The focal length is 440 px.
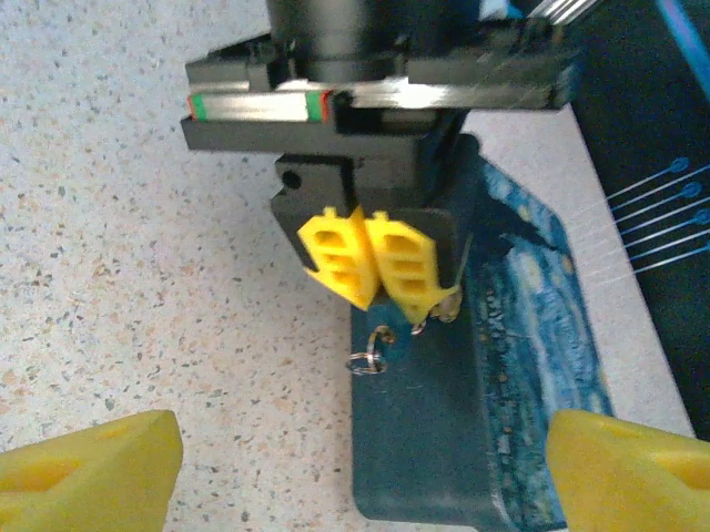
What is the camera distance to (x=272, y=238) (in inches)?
9.29

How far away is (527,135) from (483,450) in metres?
0.439

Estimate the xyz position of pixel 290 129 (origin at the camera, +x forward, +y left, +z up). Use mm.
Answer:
(108, 17, 35)

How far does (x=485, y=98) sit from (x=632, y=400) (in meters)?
0.431

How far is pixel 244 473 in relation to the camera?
183mm

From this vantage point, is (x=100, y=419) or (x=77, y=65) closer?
(x=100, y=419)

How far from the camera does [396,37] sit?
0.096m

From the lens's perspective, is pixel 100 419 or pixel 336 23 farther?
pixel 100 419

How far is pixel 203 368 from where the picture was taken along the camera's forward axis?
18.9cm

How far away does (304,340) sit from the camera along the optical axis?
0.224m

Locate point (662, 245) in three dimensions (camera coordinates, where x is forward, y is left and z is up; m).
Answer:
(0.539, -0.384, 0.031)

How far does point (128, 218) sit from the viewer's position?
0.194 metres

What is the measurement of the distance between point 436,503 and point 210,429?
96 mm

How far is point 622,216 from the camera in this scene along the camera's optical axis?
0.581 meters

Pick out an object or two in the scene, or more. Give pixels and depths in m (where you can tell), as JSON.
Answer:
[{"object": "small wire ring", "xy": [368, 359]}, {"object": "tin", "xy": [521, 367], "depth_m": 0.182}]

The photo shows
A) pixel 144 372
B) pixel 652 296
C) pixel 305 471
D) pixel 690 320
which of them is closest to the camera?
pixel 144 372

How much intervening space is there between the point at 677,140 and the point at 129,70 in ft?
2.021

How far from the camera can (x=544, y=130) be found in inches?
21.23
